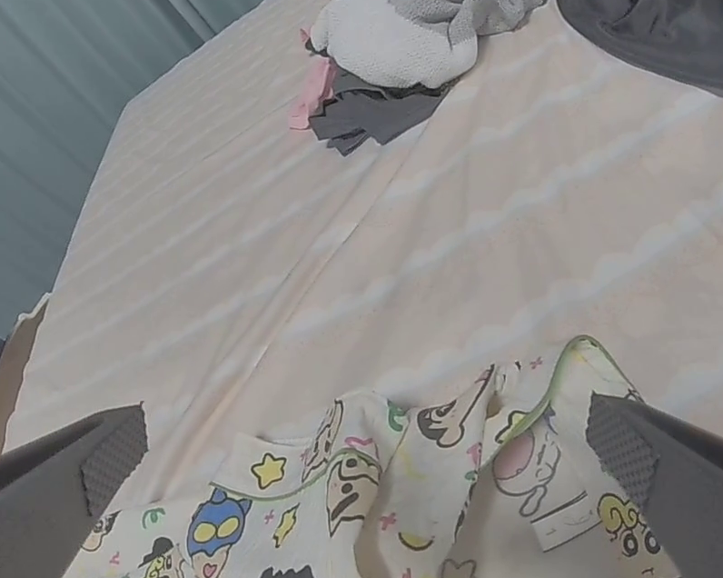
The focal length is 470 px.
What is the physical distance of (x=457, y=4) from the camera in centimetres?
38.5

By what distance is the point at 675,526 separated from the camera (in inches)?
2.91

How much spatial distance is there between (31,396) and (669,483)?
2.192 ft

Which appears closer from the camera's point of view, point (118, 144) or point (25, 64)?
point (118, 144)

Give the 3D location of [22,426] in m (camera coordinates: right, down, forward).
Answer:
(-0.408, 0.188, 0.506)

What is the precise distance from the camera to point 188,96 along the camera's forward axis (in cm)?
87.2

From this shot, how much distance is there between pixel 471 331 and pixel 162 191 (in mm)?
548

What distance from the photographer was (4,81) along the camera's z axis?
119.2cm

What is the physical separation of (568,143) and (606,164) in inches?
1.44

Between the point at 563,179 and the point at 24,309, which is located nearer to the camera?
the point at 563,179

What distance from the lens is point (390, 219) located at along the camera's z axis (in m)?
0.360

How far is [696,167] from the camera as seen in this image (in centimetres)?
24.2

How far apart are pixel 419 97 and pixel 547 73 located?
0.402 feet

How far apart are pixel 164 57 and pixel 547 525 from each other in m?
1.543

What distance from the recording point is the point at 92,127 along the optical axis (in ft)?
4.596

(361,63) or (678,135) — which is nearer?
(678,135)

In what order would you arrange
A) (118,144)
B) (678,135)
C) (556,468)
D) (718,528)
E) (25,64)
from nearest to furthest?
(718,528) < (556,468) < (678,135) < (118,144) < (25,64)

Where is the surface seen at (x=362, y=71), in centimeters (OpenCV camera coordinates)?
(0.2, -19.9, 40.3)

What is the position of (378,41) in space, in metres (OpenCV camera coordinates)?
(0.016, -0.223, 0.388)

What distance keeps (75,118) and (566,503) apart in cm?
169.8

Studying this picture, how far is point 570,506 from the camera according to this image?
202 mm

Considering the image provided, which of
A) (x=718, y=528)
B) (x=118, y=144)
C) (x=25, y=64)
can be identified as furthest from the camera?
(x=25, y=64)

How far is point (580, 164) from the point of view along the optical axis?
0.291 m
